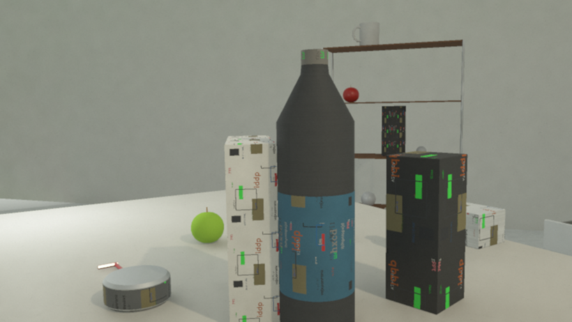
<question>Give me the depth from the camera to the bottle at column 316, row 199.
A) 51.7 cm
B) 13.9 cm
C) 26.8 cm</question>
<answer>A) 51.7 cm</answer>
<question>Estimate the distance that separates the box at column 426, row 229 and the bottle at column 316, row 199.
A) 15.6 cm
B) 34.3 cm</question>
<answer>A) 15.6 cm</answer>
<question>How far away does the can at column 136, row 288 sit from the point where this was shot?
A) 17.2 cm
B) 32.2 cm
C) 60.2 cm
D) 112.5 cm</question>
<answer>C) 60.2 cm</answer>
